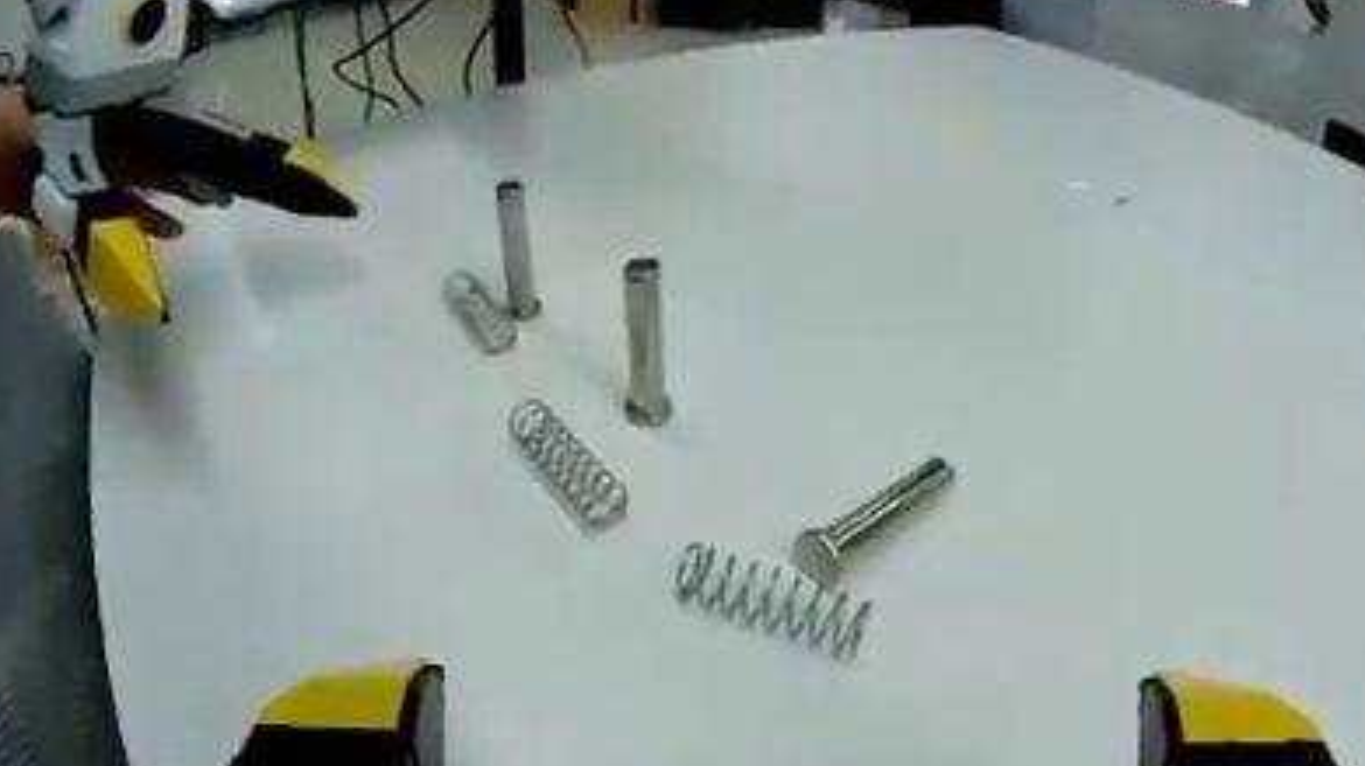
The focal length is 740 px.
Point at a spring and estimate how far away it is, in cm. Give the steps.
Pixel: (771, 599)
Opposite edges: (679, 561), (861, 634)
Apparent size = sqrt((861 - 679)^2 + (634 - 561)^2) = 196 px
Physical size: about 5.5 cm
Depth = focal length * physical size / apparent size = 740 * 5.5 / 196 = 20.8 cm
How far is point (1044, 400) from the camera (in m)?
0.28
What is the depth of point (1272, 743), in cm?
7.1
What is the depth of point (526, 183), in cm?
42.4
